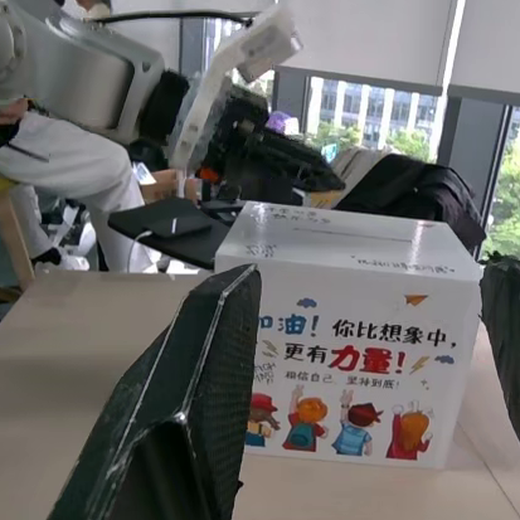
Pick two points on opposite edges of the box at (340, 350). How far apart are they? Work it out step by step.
Actual size ≈ 17.9 cm
Edge pixels: (329, 461), (355, 214)
Apparent size = sqrt((355 - 329)^2 + (461 - 214)^2) = 248 px
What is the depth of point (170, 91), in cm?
31.0
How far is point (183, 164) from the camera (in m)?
0.312
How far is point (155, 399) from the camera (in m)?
0.062
